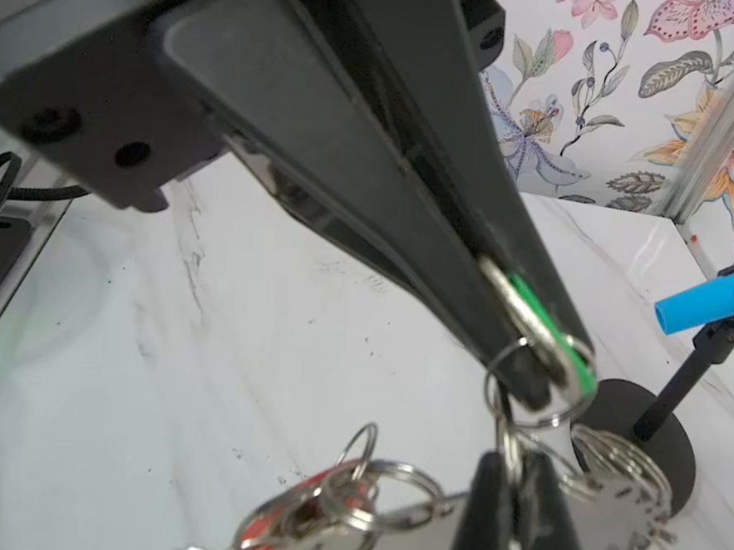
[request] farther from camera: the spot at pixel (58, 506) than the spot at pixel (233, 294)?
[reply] no
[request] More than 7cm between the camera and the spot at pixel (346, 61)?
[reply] yes
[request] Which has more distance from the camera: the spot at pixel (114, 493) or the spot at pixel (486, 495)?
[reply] the spot at pixel (114, 493)
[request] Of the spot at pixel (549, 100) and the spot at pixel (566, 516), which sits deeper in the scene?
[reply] the spot at pixel (549, 100)
